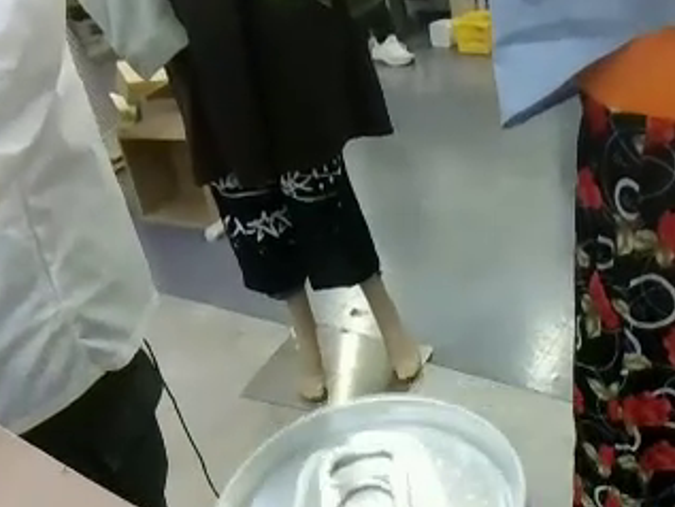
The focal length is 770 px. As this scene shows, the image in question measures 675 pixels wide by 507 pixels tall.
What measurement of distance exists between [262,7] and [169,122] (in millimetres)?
1189

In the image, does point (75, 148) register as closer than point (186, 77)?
Yes

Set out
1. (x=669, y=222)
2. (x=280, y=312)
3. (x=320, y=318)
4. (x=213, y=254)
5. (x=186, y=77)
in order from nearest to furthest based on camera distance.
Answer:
(x=669, y=222) < (x=186, y=77) < (x=320, y=318) < (x=280, y=312) < (x=213, y=254)

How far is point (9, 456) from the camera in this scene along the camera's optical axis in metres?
0.346

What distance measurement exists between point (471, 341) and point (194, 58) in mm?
937

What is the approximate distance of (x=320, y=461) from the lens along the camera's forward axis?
10.0cm

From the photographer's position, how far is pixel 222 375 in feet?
6.108

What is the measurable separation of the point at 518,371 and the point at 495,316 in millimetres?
234

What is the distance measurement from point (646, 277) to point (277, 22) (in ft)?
2.864

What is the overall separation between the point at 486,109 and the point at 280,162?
1.986 m

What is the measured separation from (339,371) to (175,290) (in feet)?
2.369

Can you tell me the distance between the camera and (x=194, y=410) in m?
1.755

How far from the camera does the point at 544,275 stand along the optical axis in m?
2.027

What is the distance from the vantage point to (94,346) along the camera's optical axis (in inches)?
24.58

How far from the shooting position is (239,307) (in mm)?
2122

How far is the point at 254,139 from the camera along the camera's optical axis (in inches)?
56.07

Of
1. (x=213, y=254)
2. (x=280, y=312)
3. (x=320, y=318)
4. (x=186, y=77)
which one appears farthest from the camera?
(x=213, y=254)

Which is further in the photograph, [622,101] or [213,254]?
[213,254]

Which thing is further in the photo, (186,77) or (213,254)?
(213,254)

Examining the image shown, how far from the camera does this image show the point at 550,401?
5.198 feet

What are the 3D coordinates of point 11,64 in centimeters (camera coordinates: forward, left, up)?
(45.0, 20.6, 12.4)

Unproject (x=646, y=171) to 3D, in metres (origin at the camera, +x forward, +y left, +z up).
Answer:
(0.593, -0.250, 0.073)

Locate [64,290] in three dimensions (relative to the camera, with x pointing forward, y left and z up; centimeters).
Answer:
(59.2, 22.0, -2.5)
